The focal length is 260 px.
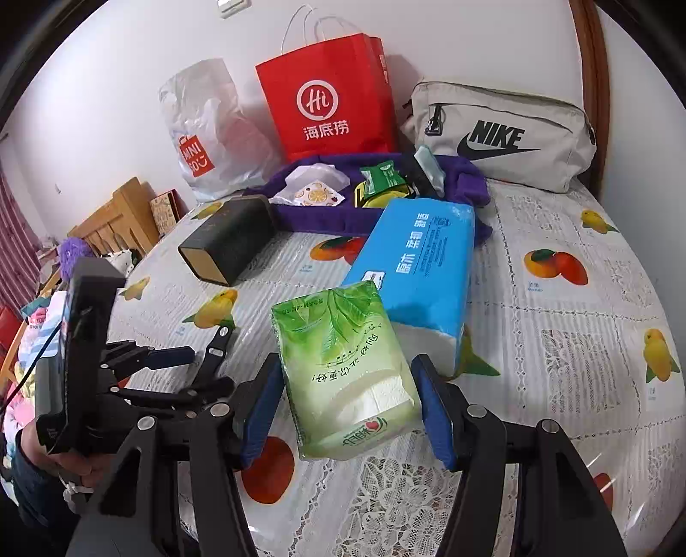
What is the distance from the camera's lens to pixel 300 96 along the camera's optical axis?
39.7 cm

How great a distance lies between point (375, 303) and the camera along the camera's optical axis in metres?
0.122

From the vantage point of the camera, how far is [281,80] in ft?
1.241

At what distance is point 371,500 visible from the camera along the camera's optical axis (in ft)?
0.417

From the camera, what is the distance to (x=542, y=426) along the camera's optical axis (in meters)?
0.060

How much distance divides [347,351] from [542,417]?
153 millimetres

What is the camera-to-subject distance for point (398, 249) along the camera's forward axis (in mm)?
197

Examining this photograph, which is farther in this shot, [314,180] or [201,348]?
[314,180]

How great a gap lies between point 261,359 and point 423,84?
0.507 metres

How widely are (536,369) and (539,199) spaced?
0.302m

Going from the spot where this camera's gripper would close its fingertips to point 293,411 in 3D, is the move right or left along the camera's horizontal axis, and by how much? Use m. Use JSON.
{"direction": "left", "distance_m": 0.023}

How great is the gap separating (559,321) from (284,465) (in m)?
0.255

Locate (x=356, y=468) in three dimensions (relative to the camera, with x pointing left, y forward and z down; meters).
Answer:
(-0.005, 0.145, 0.116)

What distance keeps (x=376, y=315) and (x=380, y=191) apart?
23.1 centimetres

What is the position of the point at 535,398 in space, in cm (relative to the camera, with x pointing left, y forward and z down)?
(-13.6, 14.5, 7.8)

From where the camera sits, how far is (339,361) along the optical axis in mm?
107

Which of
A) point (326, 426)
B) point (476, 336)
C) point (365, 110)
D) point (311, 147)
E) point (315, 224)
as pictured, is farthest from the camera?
point (311, 147)

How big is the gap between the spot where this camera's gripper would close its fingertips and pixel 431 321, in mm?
56

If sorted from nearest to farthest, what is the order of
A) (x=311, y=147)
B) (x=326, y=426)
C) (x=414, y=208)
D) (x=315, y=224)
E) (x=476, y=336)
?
(x=326, y=426) → (x=476, y=336) → (x=414, y=208) → (x=315, y=224) → (x=311, y=147)

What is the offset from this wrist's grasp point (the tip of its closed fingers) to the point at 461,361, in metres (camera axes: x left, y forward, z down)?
(-0.085, 0.054, 0.017)

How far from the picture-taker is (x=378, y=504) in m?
0.124

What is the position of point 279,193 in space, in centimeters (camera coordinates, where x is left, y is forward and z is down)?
(11.6, 41.3, -16.5)

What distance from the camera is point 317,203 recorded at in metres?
0.381

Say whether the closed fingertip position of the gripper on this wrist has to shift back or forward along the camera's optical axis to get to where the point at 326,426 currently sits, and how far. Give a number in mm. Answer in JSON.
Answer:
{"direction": "back", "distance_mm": 39}

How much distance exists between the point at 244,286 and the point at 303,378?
22.8 centimetres

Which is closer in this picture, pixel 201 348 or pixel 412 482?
pixel 412 482

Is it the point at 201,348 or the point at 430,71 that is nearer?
the point at 201,348
